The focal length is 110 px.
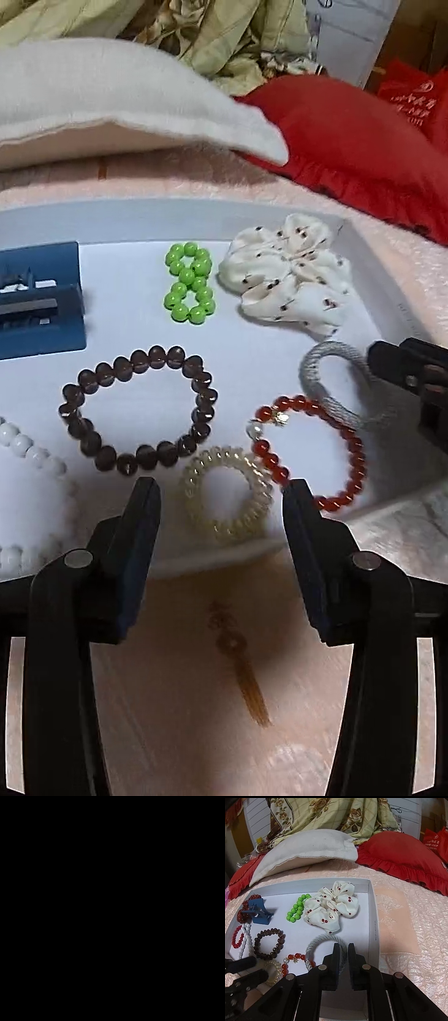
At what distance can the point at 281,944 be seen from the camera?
0.15m

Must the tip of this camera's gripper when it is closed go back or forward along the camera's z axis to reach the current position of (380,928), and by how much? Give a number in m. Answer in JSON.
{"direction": "forward", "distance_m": 0.025}

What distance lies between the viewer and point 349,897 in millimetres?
160

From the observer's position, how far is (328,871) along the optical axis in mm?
282

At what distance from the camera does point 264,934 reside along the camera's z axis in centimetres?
16.6

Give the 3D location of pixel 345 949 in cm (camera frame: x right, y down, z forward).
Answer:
(1.1, 5.0, 12.8)

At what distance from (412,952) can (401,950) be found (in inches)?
0.79

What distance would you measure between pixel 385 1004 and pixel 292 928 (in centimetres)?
17.1

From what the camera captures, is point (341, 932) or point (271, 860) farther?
point (271, 860)

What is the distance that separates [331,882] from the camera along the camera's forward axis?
201 mm

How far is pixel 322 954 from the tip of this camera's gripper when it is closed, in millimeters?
32

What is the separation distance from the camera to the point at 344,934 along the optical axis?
0.15 metres

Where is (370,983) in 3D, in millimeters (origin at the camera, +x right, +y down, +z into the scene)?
(23, 49, 56)

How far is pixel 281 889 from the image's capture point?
23.6cm

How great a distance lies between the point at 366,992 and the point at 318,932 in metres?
0.11

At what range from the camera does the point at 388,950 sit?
126 mm

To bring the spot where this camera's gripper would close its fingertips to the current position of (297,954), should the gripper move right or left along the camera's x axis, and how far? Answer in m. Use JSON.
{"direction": "left", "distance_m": 0.064}

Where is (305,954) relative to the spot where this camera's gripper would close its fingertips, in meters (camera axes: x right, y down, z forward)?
(-0.049, 0.011, 0.004)

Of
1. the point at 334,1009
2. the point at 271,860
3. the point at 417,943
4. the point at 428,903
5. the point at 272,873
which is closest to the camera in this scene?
the point at 334,1009

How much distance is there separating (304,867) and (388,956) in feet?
1.16

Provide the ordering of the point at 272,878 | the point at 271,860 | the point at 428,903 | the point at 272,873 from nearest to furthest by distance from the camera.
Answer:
the point at 428,903
the point at 271,860
the point at 272,873
the point at 272,878

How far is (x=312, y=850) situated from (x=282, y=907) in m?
0.16

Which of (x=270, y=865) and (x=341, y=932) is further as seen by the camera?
(x=270, y=865)

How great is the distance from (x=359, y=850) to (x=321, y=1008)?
42.9cm

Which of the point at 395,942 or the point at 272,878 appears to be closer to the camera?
the point at 395,942

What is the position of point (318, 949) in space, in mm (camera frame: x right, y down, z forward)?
(-25, 56, 141)

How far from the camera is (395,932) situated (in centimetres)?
14.1
